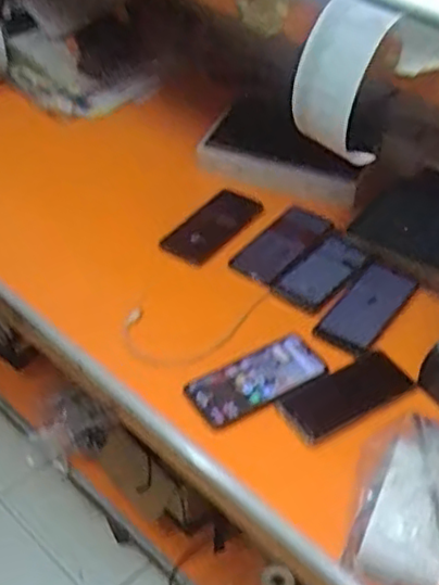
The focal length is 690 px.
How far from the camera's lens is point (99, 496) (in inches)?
59.90

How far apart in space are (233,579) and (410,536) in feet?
2.757

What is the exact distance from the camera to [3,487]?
1691 millimetres

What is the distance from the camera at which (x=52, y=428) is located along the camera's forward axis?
1.562m

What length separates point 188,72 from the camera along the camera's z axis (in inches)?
56.72

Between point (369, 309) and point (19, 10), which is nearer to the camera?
point (369, 309)

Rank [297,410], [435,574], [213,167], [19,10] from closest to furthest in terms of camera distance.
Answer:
[435,574] → [297,410] → [213,167] → [19,10]

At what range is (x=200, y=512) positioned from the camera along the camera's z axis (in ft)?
4.502

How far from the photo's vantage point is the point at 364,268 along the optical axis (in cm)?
98.4

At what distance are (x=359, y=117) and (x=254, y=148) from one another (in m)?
0.620

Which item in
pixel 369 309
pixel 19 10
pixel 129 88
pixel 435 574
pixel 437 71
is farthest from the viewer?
pixel 19 10

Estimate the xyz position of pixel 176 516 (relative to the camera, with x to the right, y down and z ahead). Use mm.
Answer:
(-92, 468, 1392)

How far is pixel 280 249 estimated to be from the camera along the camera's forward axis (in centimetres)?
106.4

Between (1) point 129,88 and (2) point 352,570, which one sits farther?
(1) point 129,88

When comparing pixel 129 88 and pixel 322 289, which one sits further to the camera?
pixel 129 88

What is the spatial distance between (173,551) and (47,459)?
0.364 m

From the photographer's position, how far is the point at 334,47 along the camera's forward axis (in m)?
0.743

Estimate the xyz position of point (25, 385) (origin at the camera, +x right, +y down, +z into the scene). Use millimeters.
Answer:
(-484, 237, 1733)

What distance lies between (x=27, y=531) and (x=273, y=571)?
664mm

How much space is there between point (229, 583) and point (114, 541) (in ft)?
1.082

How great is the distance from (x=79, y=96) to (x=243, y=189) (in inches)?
16.02

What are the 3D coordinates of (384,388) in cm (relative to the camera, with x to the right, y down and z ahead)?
(21.5, 12.4, 87.8)

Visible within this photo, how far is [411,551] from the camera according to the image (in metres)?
0.600
